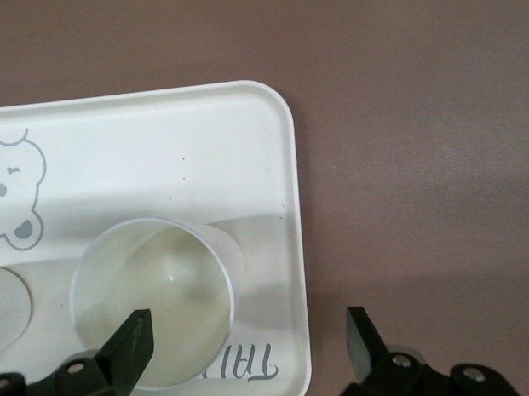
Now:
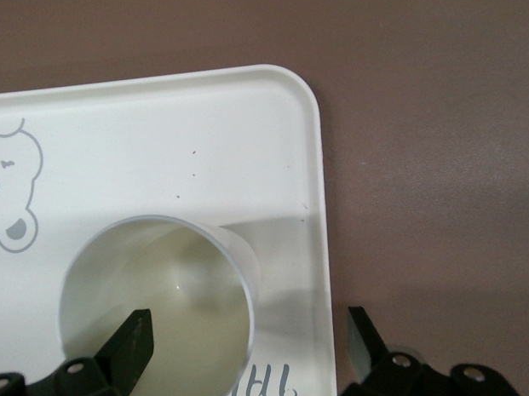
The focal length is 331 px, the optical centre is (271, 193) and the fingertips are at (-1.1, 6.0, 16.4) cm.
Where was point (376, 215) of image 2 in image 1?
[345, 212]
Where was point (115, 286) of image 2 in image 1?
[116, 281]
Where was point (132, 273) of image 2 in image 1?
[131, 268]
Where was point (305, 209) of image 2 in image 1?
[283, 207]
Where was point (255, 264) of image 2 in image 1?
[238, 257]
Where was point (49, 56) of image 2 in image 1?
[49, 71]
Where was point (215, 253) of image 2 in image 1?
[204, 248]
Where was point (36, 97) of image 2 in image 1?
[38, 110]
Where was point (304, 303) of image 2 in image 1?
[282, 292]
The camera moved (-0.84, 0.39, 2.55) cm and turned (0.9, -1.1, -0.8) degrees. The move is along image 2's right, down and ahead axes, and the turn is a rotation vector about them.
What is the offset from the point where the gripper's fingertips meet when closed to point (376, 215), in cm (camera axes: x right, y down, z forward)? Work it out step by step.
Match in image 1: (345, 212)
Lens distortion: small
Without the rotation = (345, 212) rotated by (-0.9, 1.1, 0.8) degrees = (351, 218)
Disparity in x = 351 − 376 = -25 px
Pixels from centre = 351 − 271 = 80 px
Depth = (focal length × move right − pixels from centre × move ahead) / disparity = (331 × (-0.84) − 80 × 2.55) / (-25) = (-278.04 − 204) / (-25) = -482.04 / (-25) = 19.3 cm
Right of the camera = (x − centre x) × depth / focal length = (376 − 271) × 19.3 / 331 = 6.1 cm
Down from the camera = (y − centre y) × depth / focal length = (215 − 193) × 19.3 / 331 = 1.3 cm
Offset = (right, down, depth) − fingertips = (6.1, 1.3, 19.3) − (-1.1, 6.0, 16.4) = (7.2, -4.7, 2.9) cm
Is that point where the fingertips would close? no
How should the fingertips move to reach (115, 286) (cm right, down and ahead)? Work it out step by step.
Match in image 1: (116, 281)
Lens distortion: small
Without the rotation = (116, 281) rotated by (-0.9, 1.1, 0.8) degrees = (122, 284)
Disparity in x = 122 − 115 = 7 px, too small to triangulate
Depth ≈ 15.6 cm
Right of the camera = (x − centre x) × depth / focal length = (115 − 271) × 15.6 / 331 = -7.4 cm
Down from the camera = (y − centre y) × depth / focal length = (286 − 193) × 15.6 / 331 = 4.4 cm
Offset = (right, down, depth) − fingertips = (-7.4, 4.4, 15.6) − (-1.1, 6.0, 16.4) = (-6.3, -1.6, -0.8) cm
Is that point where the fingertips would close? no
